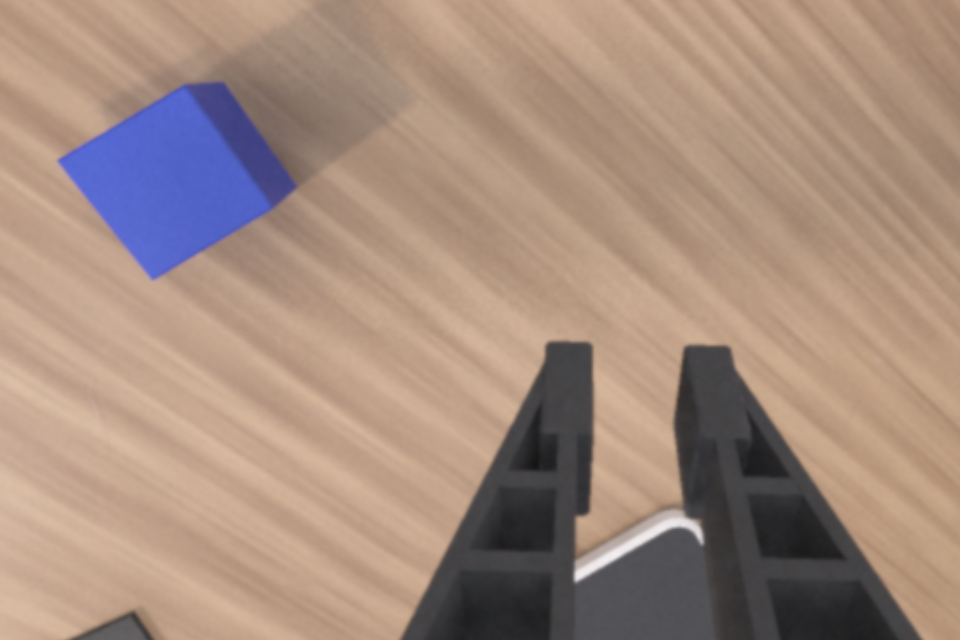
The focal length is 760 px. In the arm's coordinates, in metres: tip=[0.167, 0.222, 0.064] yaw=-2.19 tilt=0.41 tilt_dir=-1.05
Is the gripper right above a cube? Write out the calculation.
Cube: pixel (178, 175)
Spot straight below the gripper: (536, 229)
Gap right in the image ~ -0.088 m
Gap up in the image ~ 0.021 m
Image right, in the arm's axes = (cos(yaw), sin(yaw)) = (cos(-2.19), sin(-2.19)) = (-0.580, -0.814)
Image up, in the arm's axes = (-sin(yaw), cos(yaw)) = (0.814, -0.580)
Move = gap right * image right + gap up * image up = -0.088 * (-0.580, -0.814) + 0.021 * (0.814, -0.580) = (0.068, 0.059) m
New position = tip + move = (0.167, 0.222) + (0.068, 0.059) = (0.235, 0.281) m
Length of the move = sqrt(0.068**2 + 0.059**2) = 0.090 m
Lined up (within 0.02 m)? 0.090 >= 0.02, so no
